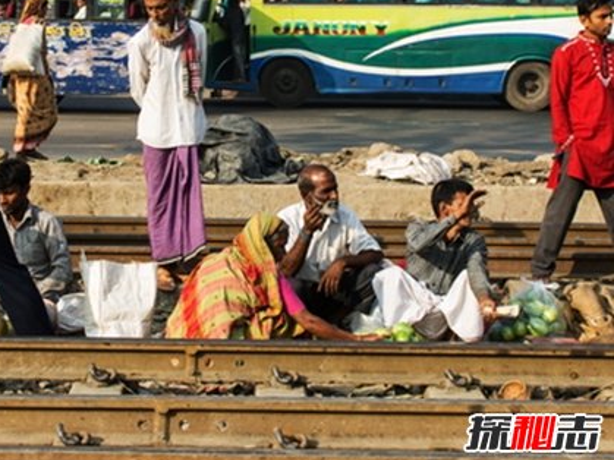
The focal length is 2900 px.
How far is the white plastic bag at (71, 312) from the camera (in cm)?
1375.8
